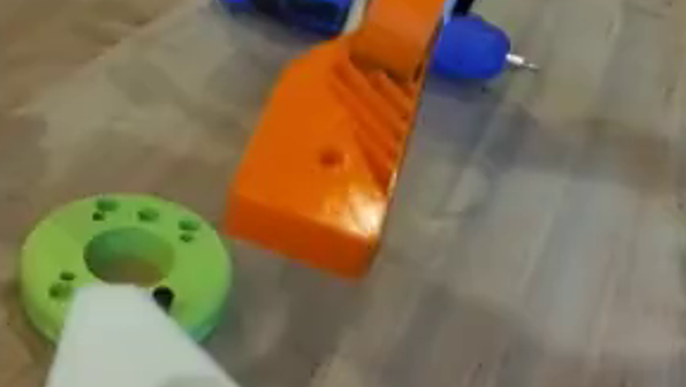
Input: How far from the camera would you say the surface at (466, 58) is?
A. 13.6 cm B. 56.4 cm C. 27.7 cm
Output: B. 56.4 cm
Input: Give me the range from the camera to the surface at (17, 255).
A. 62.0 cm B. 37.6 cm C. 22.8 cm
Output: B. 37.6 cm
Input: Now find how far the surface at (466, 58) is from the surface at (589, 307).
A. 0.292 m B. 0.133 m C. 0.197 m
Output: C. 0.197 m
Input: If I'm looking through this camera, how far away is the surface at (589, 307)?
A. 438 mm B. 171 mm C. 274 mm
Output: A. 438 mm
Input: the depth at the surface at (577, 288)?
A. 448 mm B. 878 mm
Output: A. 448 mm
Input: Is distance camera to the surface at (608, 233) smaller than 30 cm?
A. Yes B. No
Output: B. No
